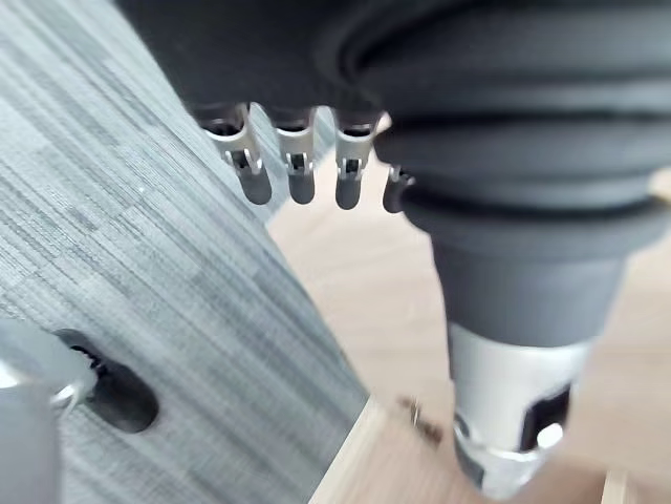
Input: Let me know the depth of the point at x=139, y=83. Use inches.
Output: 22.8 inches or so.
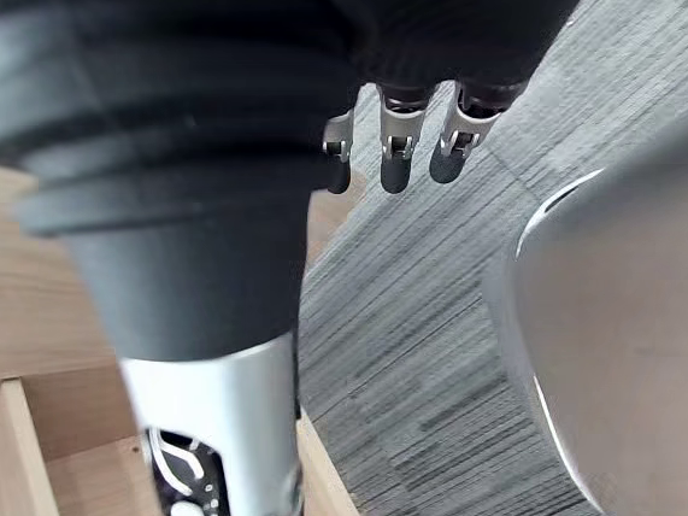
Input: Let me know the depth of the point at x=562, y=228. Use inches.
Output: 5.6 inches or so.
